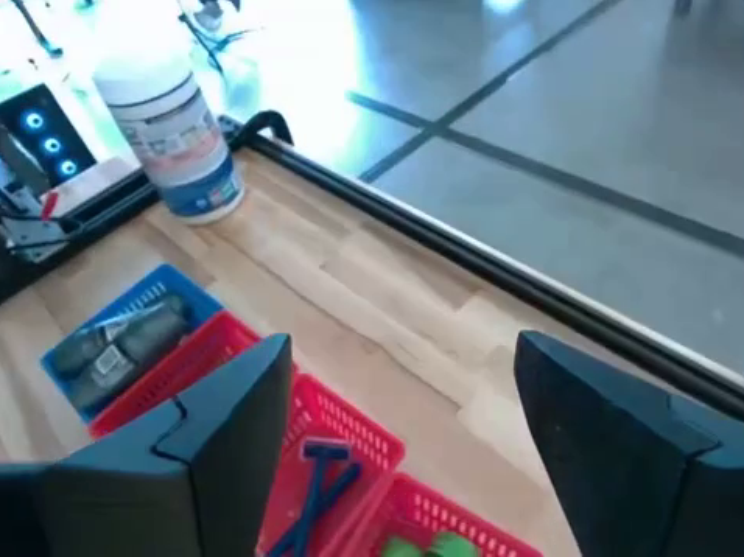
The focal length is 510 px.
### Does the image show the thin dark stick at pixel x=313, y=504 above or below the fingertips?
The thin dark stick at pixel x=313, y=504 appears below the fingertips in the image.

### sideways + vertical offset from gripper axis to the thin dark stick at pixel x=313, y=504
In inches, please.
You'd go 2.1 inches left and 9.7 inches down.

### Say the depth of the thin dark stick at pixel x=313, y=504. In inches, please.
Its depth is about 15.4 inches.

